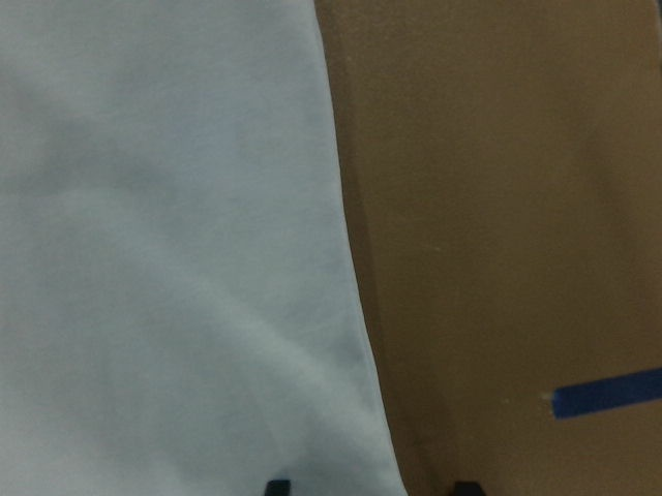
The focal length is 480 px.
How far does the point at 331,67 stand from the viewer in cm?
15.0

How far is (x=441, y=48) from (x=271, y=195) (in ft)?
0.234

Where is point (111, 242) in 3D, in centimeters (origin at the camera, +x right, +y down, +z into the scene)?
(-6.7, -0.1, 14.6)

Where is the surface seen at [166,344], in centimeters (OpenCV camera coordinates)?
(-5.1, 3.0, 14.6)

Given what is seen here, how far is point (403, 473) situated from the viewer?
149 millimetres

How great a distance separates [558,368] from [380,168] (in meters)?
0.085

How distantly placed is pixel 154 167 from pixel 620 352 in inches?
6.19

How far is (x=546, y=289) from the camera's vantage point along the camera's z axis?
0.152 metres

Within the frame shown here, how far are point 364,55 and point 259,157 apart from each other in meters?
0.047

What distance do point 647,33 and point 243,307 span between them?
0.510 feet

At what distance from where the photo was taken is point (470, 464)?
0.151 m

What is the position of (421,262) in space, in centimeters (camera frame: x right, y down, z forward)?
(2.8, 0.5, 15.1)

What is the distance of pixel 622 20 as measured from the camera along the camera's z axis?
153 millimetres

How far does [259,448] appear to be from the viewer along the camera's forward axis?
0.483ft

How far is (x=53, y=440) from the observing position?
0.477 ft

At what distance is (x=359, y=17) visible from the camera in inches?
5.94

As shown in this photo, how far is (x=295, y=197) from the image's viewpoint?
5.85 inches

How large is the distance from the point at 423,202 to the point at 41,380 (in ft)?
0.425
